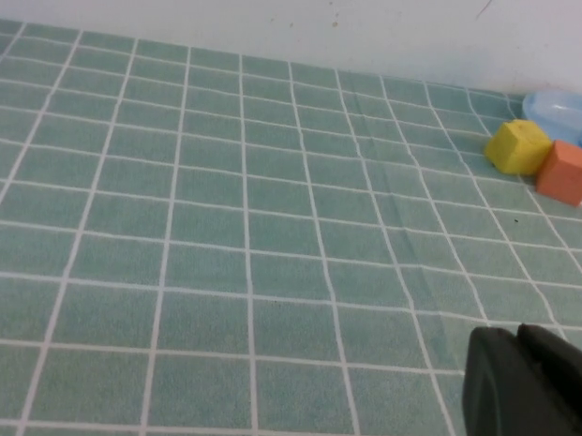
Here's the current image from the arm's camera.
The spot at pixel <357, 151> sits 47.8 cm from the camera.
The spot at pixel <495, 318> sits 35.5 cm from the camera.
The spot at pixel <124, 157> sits 39.8 cm from the camera.
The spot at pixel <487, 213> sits 44.8 cm from the camera.
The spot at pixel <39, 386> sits 25.5 cm from the camera.
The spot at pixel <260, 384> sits 28.0 cm from the camera.
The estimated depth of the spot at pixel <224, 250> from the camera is 34.7 cm.
